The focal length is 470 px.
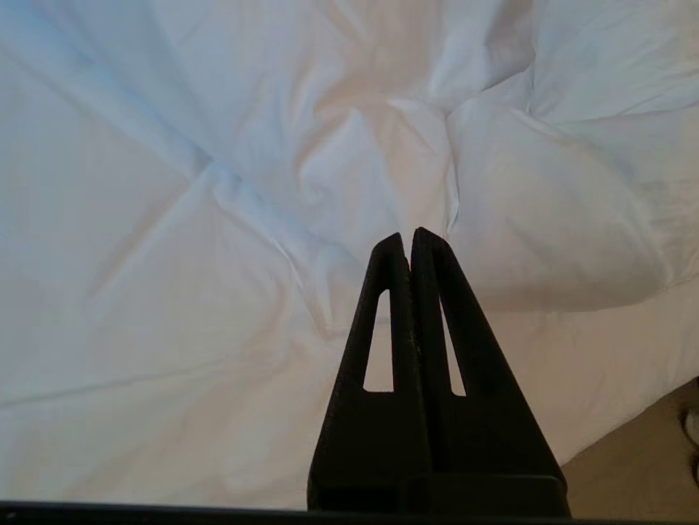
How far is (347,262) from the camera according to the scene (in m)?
0.362

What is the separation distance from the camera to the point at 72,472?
9.34 inches

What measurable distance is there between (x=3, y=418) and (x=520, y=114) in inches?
13.46

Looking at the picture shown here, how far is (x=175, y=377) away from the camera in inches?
10.85

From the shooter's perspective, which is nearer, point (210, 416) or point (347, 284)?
point (210, 416)

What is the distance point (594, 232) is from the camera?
0.917 ft

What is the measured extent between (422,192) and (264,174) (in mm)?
104

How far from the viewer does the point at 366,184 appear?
0.305 m

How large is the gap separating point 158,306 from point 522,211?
228 millimetres

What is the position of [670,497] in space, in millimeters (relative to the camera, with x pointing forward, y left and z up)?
(1218, -859, -629)

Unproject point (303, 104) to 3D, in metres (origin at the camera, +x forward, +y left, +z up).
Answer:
(0.294, 0.028, 0.097)

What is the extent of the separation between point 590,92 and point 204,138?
0.247m

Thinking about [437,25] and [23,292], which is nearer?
[23,292]

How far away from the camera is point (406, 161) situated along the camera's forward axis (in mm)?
311

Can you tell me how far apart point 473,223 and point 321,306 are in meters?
0.119

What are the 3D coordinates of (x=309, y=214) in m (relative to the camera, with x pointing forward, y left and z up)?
(0.324, 0.027, 0.033)

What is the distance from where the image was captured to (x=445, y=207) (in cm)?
30.6

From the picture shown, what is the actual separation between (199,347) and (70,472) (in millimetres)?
88

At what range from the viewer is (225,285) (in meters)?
0.312

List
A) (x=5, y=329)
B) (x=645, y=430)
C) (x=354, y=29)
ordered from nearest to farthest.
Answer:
1. (x=5, y=329)
2. (x=354, y=29)
3. (x=645, y=430)

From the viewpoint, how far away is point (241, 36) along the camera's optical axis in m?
0.286

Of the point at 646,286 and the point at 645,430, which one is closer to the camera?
the point at 646,286

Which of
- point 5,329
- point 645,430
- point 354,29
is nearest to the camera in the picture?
point 5,329
